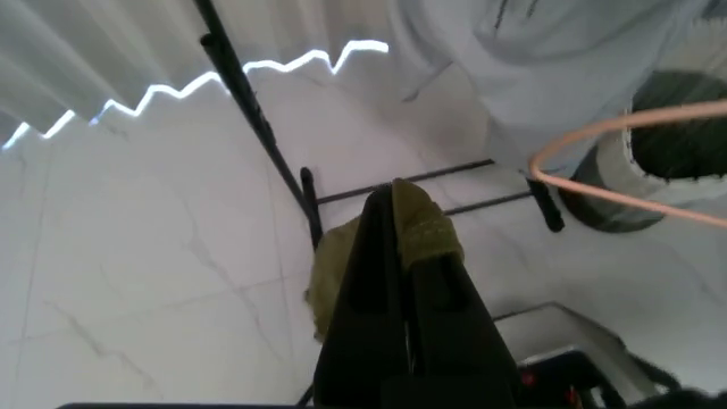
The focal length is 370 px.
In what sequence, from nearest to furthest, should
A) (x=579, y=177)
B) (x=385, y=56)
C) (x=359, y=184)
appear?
(x=579, y=177), (x=359, y=184), (x=385, y=56)

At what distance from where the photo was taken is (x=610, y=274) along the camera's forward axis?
1.086 metres

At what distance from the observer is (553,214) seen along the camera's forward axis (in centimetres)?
114.1

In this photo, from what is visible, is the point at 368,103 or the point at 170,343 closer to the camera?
the point at 170,343

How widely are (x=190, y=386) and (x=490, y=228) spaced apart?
991 millimetres

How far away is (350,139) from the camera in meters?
1.325

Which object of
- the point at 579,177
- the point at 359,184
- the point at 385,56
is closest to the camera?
the point at 579,177

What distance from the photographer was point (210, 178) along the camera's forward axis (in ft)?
4.221

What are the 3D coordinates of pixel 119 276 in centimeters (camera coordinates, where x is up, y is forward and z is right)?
(-22.1, 116.0, -76.8)

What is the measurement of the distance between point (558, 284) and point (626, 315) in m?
0.193

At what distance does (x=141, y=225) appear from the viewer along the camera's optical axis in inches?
48.32

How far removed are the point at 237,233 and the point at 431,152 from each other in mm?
704

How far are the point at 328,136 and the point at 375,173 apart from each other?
22.5 centimetres

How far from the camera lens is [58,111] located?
1.359 meters

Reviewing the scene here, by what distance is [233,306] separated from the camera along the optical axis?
110.7 centimetres

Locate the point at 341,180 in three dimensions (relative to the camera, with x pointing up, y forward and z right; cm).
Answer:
(9.2, 126.6, -7.1)

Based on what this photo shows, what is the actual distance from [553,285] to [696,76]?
0.686 m

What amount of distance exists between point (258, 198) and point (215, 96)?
19.43 inches

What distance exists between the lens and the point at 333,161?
50.99 inches

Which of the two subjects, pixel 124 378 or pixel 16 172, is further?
pixel 16 172

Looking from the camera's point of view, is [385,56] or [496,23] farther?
[385,56]

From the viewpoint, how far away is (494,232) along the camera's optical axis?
1.159 m

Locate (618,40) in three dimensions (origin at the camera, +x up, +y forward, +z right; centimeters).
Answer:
(23.3, 51.1, 35.7)
